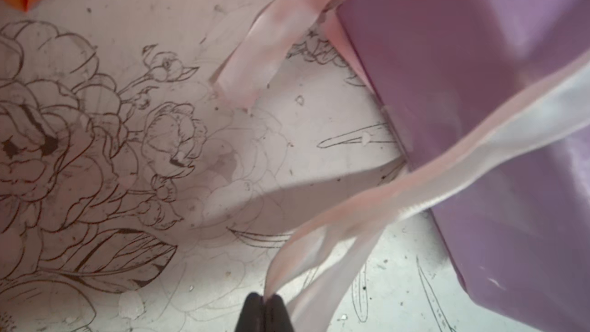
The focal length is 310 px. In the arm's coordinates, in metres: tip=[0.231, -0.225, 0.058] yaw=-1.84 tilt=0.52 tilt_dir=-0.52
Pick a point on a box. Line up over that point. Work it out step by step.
Box: at (554, 12)
Where the gripper would land: (252, 257)
Offset right in the image ≈ 0.067 m
Offset up in the image ≈ 0.078 m
Image right, in the arm's axes = (cos(yaw), sin(yaw)) = (cos(-1.84), sin(-1.84)) = (-0.266, -0.964)
Image up, in the arm's axes = (-sin(yaw), cos(yaw)) = (0.964, -0.266)
Move = offset right × image right + offset up × image up = 0.067 × (-0.266, -0.964) + 0.078 × (0.964, -0.266) = (0.057, -0.085) m
Target = tip + move = (0.231, -0.225) + (0.057, -0.085) = (0.288, -0.310) m
Distance to move = √(0.057² + (-0.085)²) = 0.102 m
Lined up already (within 0.02 m)? 0.102 ≥ 0.02, so no
